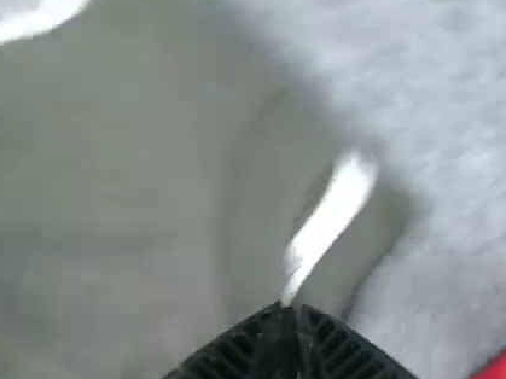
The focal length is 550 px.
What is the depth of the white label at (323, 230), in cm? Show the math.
Actual size ≈ 1.2 cm
Endpoints: (304, 219), (338, 238)
Size in pixels = √((338 − 304)² + (238 − 219)²) = 39 px
Depth = focal length × actual size ÷ size in pixels = 550 × 1.2 ÷ 39 = 16.9 cm
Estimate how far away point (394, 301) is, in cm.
17.6
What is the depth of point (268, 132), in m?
0.155
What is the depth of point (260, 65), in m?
0.148
